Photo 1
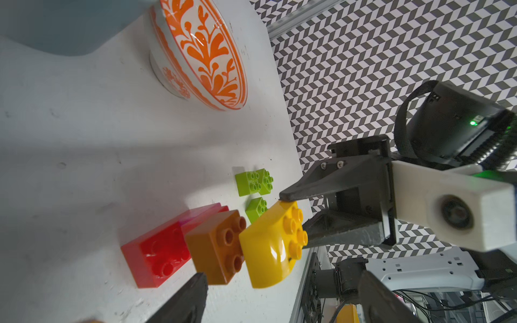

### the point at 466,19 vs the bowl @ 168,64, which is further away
the point at 466,19

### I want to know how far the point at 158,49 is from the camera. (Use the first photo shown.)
5.7 inches

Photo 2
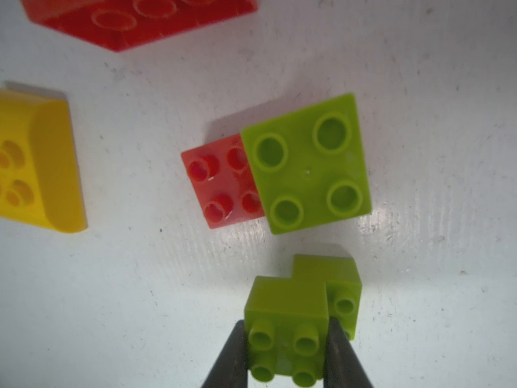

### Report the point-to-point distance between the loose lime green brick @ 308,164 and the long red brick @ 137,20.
3.1 inches

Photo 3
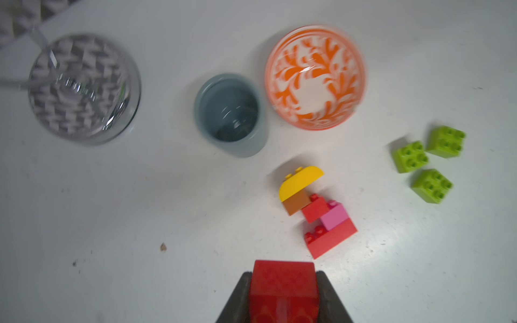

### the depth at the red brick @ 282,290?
3.0 inches

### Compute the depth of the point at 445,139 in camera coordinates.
9.2 inches

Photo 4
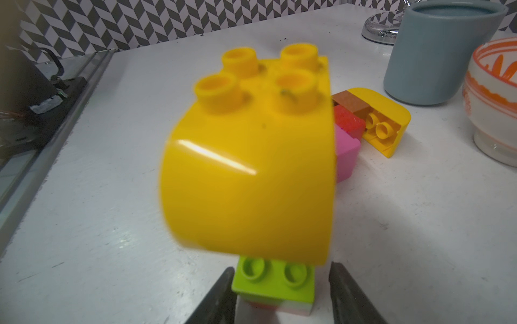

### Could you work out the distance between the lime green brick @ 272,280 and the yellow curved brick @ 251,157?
2.3 inches

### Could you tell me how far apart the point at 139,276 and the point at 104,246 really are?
1.5 inches

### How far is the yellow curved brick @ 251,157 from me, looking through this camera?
1.7 inches

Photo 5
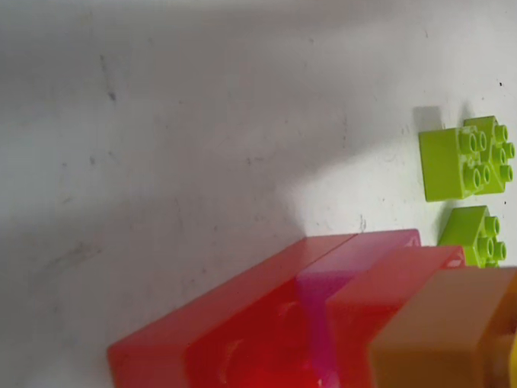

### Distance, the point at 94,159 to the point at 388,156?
4.9 inches

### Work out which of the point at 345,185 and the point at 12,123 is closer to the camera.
the point at 12,123

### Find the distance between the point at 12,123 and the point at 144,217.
1.2 inches

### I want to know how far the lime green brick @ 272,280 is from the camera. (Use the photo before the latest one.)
3.1 inches

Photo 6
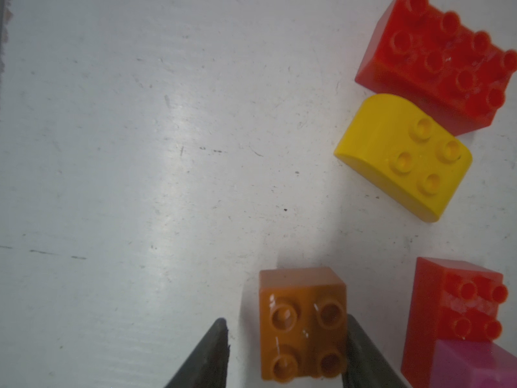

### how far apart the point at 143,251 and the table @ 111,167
1.6 inches

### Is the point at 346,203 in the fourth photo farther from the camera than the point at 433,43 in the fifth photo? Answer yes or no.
no

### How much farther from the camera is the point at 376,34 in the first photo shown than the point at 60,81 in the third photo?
14.1 inches

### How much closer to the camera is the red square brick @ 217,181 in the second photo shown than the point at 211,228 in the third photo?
6.6 inches

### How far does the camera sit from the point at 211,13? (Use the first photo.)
7.9 inches

